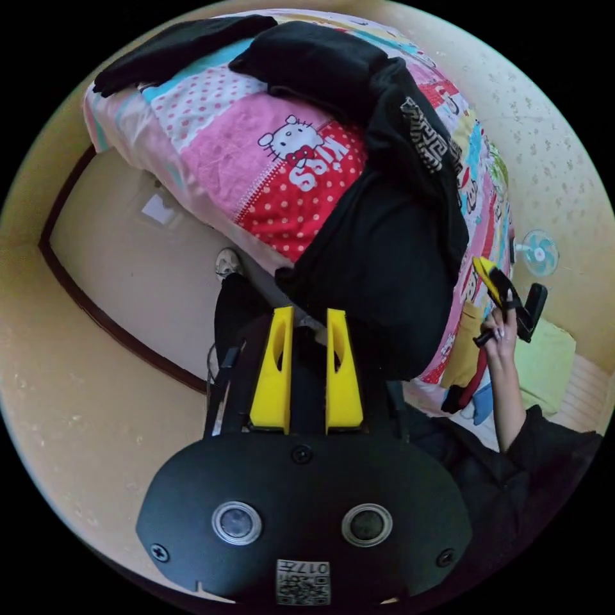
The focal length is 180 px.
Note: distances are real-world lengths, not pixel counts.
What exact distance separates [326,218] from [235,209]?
0.434 feet

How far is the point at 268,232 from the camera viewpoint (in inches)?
9.90

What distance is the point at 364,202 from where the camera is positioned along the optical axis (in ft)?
0.78

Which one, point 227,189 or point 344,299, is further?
point 344,299

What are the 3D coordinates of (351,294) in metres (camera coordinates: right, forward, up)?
(0.067, 0.295, 0.032)

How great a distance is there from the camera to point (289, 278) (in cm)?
30.1

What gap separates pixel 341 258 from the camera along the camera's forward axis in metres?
0.26

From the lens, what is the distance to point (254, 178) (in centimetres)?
19.5

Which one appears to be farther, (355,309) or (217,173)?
(355,309)

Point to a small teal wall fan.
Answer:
(538, 254)

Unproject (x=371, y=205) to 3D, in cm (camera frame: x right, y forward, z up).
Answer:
(9.3, 24.2, 16.7)

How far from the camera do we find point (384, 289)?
0.29 m

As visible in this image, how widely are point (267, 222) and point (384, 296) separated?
22.6cm

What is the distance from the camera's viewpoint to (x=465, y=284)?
1.678 feet

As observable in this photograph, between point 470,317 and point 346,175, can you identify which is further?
point 470,317

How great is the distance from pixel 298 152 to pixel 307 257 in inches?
6.30

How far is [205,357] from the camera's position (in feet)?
2.88

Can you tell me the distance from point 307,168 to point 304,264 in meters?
0.14

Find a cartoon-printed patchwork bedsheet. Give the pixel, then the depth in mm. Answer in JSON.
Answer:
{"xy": [256, 160], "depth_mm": 184}
